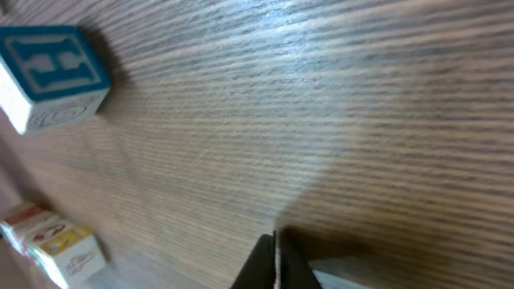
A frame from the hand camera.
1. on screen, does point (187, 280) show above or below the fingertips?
Below.
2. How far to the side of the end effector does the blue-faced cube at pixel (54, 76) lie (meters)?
0.083m left.
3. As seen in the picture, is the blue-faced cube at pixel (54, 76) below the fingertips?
No.
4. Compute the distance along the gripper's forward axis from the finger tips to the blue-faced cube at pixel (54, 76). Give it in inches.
Roughly 1.3in.
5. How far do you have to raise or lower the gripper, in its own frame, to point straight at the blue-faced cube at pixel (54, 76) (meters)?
0.050m up.
